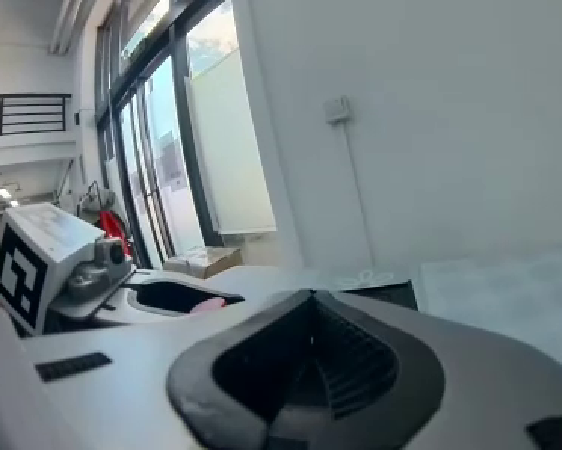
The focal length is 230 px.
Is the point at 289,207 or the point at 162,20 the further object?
the point at 162,20

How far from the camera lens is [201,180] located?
1740 millimetres

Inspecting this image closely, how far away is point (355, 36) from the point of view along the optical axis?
57.5 centimetres

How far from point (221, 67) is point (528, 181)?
177.8 centimetres

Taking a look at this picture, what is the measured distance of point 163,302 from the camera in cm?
20.8

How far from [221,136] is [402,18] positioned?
130.4 cm

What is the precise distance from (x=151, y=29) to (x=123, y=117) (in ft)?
3.86

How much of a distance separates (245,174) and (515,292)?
141.0 centimetres

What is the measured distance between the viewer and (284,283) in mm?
677

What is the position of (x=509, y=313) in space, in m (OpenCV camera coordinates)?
(0.352, 0.160, 0.252)

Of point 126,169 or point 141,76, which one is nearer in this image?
point 141,76

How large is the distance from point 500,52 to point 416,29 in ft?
0.88

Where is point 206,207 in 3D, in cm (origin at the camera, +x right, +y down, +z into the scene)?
(-58.5, -12.6, 177.5)

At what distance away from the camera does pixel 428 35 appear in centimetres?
44.6

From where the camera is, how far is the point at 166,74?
1.73 metres

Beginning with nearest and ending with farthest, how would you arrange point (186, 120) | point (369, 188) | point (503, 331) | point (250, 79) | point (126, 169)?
point (503, 331) → point (369, 188) → point (250, 79) → point (186, 120) → point (126, 169)

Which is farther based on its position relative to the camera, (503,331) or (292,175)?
(292,175)

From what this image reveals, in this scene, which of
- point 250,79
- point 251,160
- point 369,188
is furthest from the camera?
point 251,160

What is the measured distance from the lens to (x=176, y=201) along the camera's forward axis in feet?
6.62

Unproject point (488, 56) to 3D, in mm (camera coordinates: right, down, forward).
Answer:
(576, -459, 368)

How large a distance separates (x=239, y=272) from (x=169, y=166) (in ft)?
5.01

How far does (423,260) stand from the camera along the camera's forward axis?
0.67 metres

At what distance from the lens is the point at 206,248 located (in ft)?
5.32
